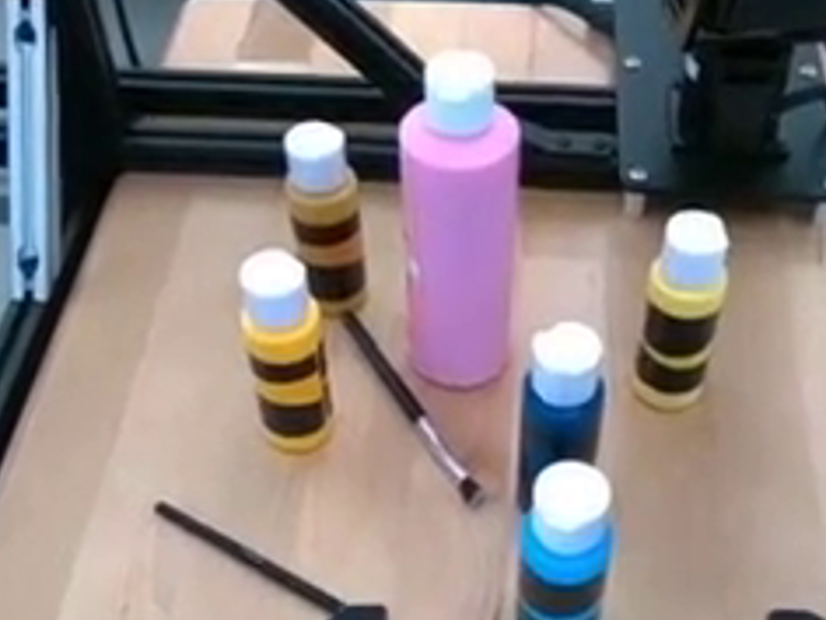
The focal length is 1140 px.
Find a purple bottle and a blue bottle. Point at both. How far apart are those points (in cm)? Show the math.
Purple bottle: pixel (460, 127), depth ≈ 45.2 cm
Blue bottle: pixel (568, 520), depth ≈ 39.7 cm
Difference across the image ≈ 15.8 cm
Depth difference = 45.2 - 39.7 = 5.5 cm
Distance = sqrt(difference across the image^2 + depth difference^2) = sqrt(15.8^2 + 5.5^2) = 16.7 cm
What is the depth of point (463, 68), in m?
0.444
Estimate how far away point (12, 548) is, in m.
0.502
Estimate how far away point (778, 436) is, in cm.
54.2
